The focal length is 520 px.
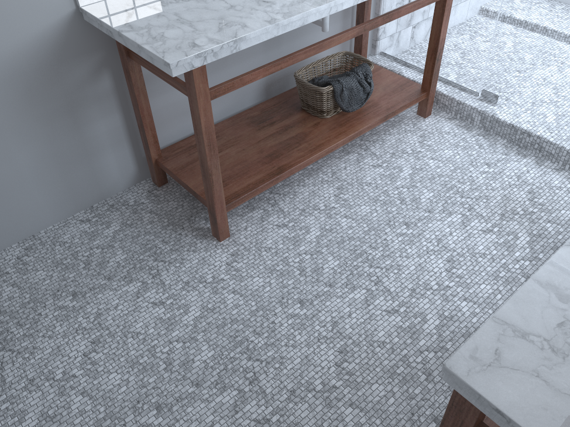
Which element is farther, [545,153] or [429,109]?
[429,109]

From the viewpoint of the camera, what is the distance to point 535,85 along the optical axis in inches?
168

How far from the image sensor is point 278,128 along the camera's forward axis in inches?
101

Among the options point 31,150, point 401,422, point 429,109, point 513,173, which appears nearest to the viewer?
point 401,422

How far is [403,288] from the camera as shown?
203 centimetres

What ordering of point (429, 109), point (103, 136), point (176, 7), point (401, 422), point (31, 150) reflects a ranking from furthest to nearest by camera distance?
point (429, 109)
point (103, 136)
point (31, 150)
point (176, 7)
point (401, 422)

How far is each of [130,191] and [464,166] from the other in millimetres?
1647

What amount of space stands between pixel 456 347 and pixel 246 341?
0.75m

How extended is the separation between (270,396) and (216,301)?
17.8 inches

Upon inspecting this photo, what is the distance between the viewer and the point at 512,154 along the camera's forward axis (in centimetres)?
264

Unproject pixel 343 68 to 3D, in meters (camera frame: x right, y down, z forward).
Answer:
(0.34, -0.84, 3.02)

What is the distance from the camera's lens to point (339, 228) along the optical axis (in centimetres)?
228

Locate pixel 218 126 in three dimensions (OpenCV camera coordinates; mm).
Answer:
(-333, -439, 2612)

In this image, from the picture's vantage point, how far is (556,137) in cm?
256

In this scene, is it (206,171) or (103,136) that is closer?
(206,171)

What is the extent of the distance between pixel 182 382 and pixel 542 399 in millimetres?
1209

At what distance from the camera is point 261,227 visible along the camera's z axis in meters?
2.30

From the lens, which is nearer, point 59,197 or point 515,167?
point 59,197

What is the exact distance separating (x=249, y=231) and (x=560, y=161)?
1573 millimetres

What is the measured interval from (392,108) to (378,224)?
0.73 meters

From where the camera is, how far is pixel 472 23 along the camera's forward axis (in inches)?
202

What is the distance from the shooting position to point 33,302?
2030mm

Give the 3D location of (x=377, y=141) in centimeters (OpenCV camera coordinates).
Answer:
(49, -38, 276)
